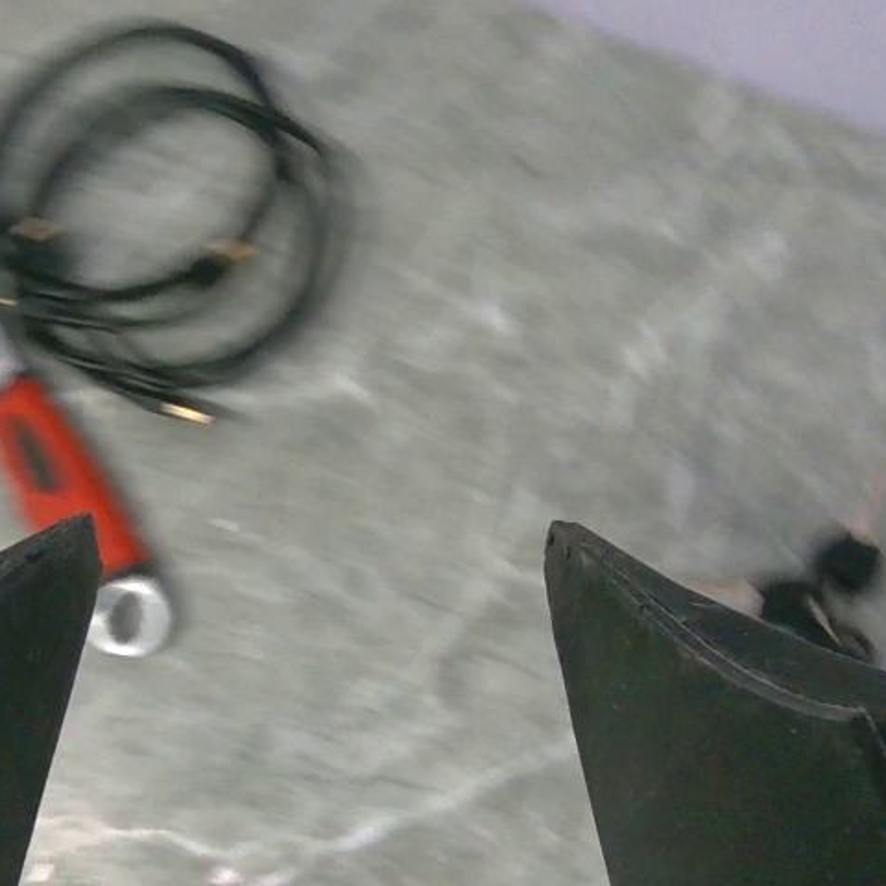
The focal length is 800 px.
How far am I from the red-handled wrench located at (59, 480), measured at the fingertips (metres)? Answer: The distance separating the red-handled wrench located at (59, 480) from the fingertips is 0.214 m.
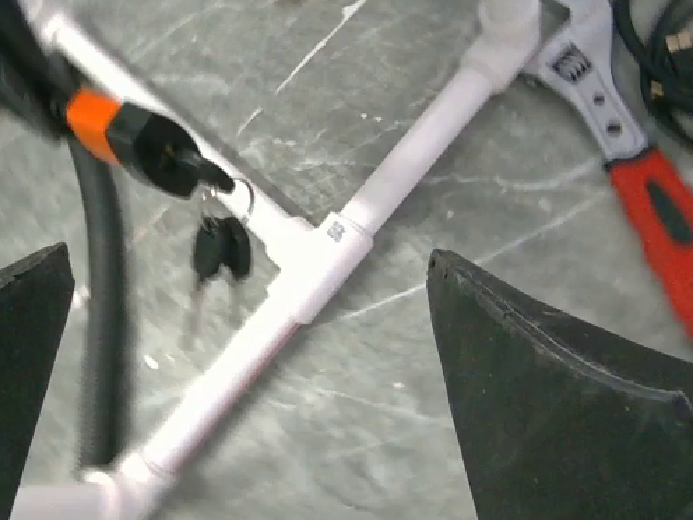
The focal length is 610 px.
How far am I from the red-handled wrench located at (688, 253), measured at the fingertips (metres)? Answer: The distance separating the red-handled wrench located at (688, 253) from the fingertips is 0.270 m.
